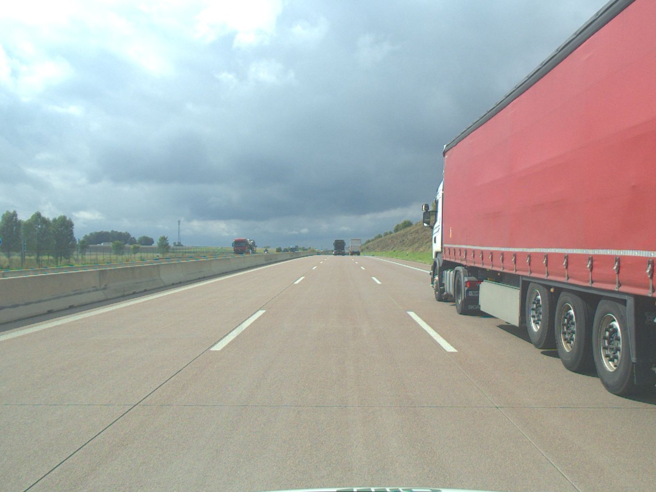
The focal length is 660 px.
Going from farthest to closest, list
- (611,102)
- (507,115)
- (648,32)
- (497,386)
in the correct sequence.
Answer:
(507,115), (497,386), (611,102), (648,32)

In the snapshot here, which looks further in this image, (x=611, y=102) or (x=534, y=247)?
(x=534, y=247)

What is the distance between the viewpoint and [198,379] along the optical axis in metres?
7.64

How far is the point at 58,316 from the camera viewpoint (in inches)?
561

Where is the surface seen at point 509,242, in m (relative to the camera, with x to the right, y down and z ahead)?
(3.05, -0.05, 11.06)

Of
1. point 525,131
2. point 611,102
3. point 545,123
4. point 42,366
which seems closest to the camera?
point 611,102

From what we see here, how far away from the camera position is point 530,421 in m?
5.75

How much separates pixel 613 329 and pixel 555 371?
126cm

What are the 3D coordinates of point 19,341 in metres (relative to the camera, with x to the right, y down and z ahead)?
(-4.83, 1.42, 10.57)

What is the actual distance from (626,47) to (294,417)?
4806 mm

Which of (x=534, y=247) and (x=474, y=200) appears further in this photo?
(x=474, y=200)

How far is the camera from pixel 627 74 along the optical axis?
6.59 metres

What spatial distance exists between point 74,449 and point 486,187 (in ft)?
31.5

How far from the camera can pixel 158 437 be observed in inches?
215

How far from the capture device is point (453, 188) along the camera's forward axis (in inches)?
646

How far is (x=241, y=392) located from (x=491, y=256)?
6.83 m

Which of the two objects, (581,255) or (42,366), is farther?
(42,366)

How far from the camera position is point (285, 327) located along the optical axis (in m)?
12.4

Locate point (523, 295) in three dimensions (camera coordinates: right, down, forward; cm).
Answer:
(310, 75, 1037)

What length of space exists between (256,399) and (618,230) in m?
4.06

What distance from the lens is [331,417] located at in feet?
19.7

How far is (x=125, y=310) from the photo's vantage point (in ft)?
51.9

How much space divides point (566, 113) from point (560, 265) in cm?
188
